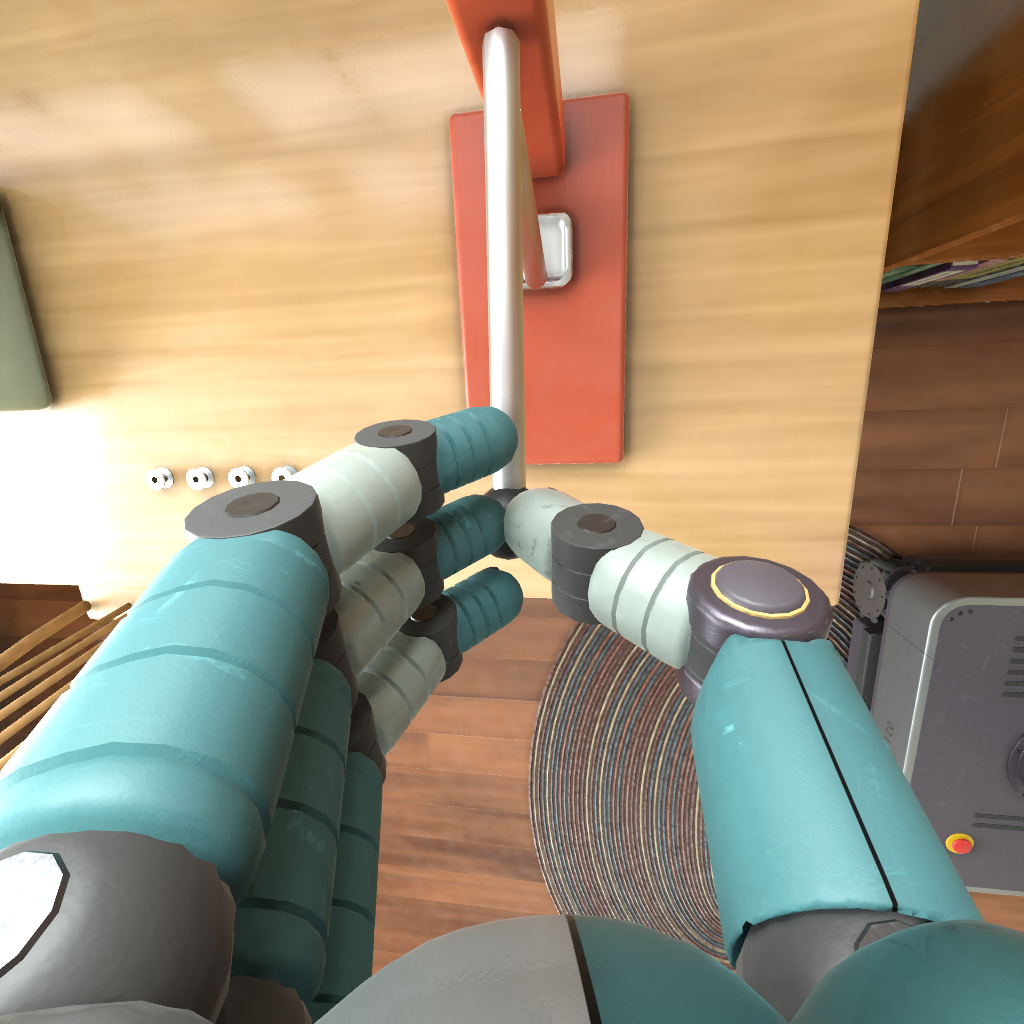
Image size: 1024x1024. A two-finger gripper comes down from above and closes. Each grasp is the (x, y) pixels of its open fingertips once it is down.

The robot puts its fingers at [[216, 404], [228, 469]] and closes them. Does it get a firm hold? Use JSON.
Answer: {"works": false, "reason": "misses"}

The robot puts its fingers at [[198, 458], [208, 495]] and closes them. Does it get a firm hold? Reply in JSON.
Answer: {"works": true}

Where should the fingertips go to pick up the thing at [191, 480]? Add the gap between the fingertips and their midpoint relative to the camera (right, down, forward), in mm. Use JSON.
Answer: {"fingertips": [[199, 457], [206, 496]], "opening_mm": 40, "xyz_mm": [-302, -34, 479]}

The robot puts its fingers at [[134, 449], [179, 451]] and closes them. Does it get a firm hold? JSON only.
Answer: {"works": false, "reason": "misses"}

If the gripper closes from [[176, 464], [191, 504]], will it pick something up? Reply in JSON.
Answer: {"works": false, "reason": "misses"}

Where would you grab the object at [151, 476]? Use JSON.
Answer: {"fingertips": [[155, 457], [170, 497]]}

